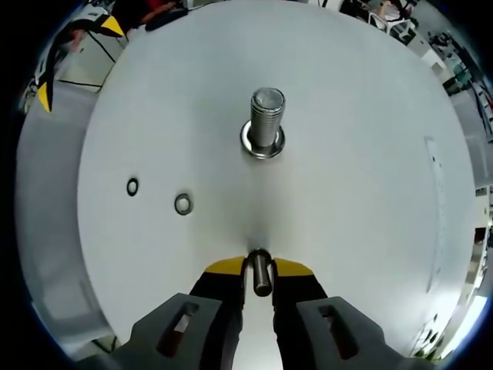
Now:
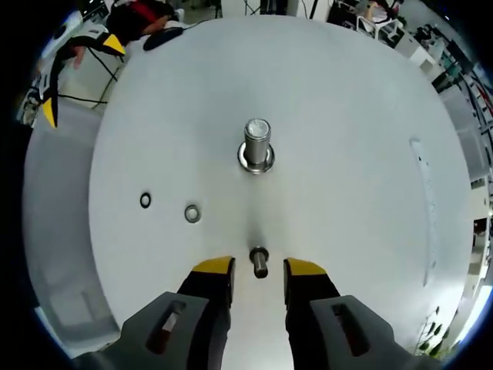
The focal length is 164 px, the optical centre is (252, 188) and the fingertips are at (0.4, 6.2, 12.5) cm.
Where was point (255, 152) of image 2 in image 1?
[263, 131]
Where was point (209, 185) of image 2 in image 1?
[204, 171]
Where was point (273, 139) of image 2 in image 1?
[284, 121]
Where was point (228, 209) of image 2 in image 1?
[226, 200]
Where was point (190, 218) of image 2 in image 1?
[180, 209]
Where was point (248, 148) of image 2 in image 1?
[254, 127]
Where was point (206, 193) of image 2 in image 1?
[201, 181]
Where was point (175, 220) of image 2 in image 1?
[164, 212]
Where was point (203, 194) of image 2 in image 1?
[198, 182]
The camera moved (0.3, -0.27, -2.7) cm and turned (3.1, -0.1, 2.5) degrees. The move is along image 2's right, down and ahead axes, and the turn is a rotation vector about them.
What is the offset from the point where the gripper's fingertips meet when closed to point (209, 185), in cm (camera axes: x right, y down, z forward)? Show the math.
In image 1: (204, 171)
Lens distortion: small
Without the rotation = (204, 171) rotated by (-3.1, 0.1, -2.5) degrees = (204, 182)
Shift in x = 204 − 209 = -5 px, too small to triangulate
Depth by eye ≈ 17.0 cm
Right of the camera ≈ -4.6 cm
Down from the camera ≈ -0.4 cm
Offset = (right, down, depth) − fingertips = (-4.6, -0.4, 17.0) − (0.4, 6.2, 12.5) = (-5.0, -6.6, 4.5) cm
If I closed now, would that point be between the fingertips? no
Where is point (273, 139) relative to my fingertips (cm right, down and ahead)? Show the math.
In image 1: (284, 121)
Lens distortion: small
Without the rotation = (284, 121) rotated by (-3.1, 0.1, -2.5) degrees = (281, 130)
Shift in y = 130 − 139 = -9 px, too small to triangulate
Depth by eye ≈ 18.0 cm
Right of the camera ≈ 2.4 cm
Down from the camera ≈ -5.7 cm
Offset = (right, down, depth) − fingertips = (2.4, -5.7, 18.0) − (0.4, 6.2, 12.5) = (2.0, -11.9, 5.5) cm
If I closed now, would that point be between the fingertips? no
